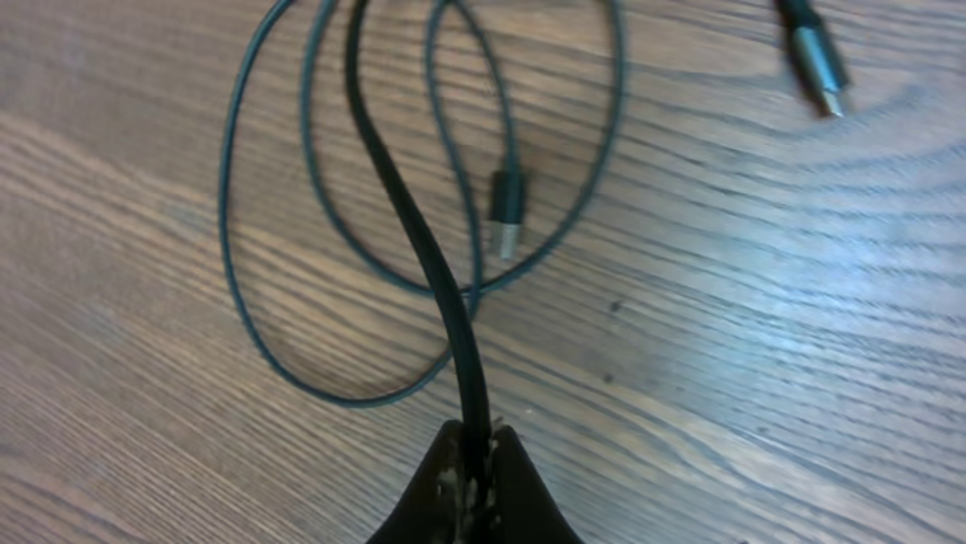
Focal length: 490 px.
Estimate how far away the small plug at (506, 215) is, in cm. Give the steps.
True size ≈ 3.2 cm
Opposite edges: (503, 259), (510, 173)
Size in pixels = sqrt((510 - 503)^2 + (259 - 173)^2) = 86 px
Depth = focal length * true size / size in pixels = 490 * 3.2 / 86 = 18.2 cm
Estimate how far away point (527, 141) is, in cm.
18.1
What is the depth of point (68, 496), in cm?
24.8
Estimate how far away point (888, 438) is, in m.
0.152
